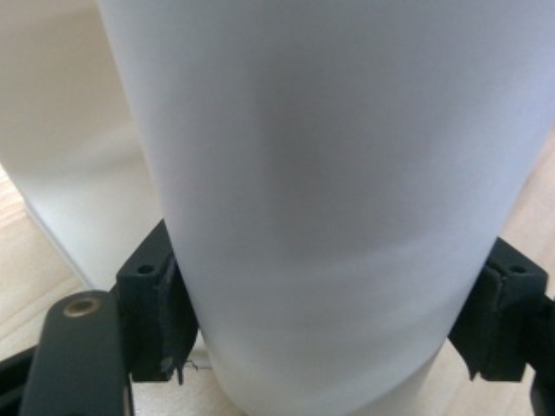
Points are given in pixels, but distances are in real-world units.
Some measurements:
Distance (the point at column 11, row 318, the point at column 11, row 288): 12mm
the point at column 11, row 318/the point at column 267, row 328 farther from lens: The point at column 11, row 318
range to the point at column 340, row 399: 79mm
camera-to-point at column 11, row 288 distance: 136mm
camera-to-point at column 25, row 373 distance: 58mm
